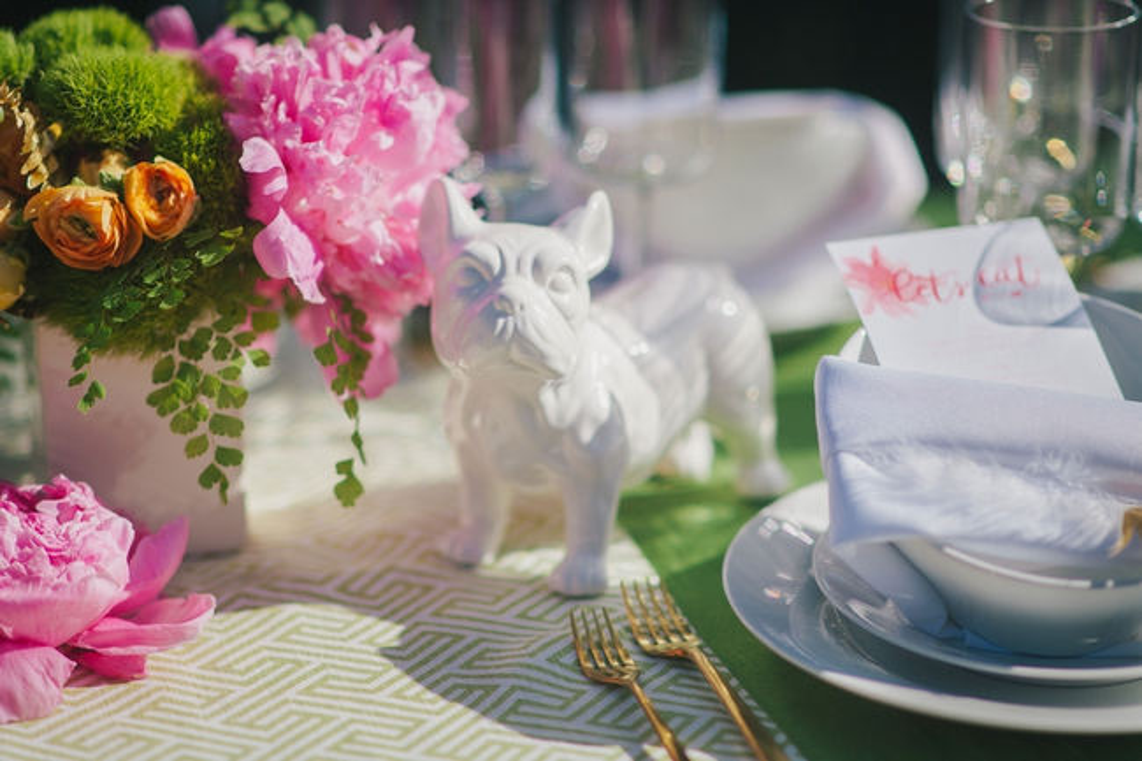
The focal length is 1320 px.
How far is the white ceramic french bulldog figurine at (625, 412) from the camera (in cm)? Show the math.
Edges: (596, 190), (596, 595)
Actual size ≈ 25.2 cm
Size in pixels = 595 − 190 = 405 px
Depth = focal length × actual size / size in pixels = 1320 × 25.2 / 405 = 82.1 cm
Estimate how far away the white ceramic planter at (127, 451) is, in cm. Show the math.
Edges: (37, 325), (239, 548)
Actual size ≈ 18.9 cm
Size in pixels = √((239 − 37)² + (548 − 325)²) = 301 px
Depth = focal length × actual size / size in pixels = 1320 × 18.9 / 301 = 82.9 cm
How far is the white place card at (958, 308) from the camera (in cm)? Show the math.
Edges: (828, 245), (1123, 396)
Actual size ≈ 20.1 cm
Size in pixels = √((1123 − 828)² + (396 − 245)²) = 331 px
Depth = focal length × actual size / size in pixels = 1320 × 20.1 / 331 = 80.2 cm
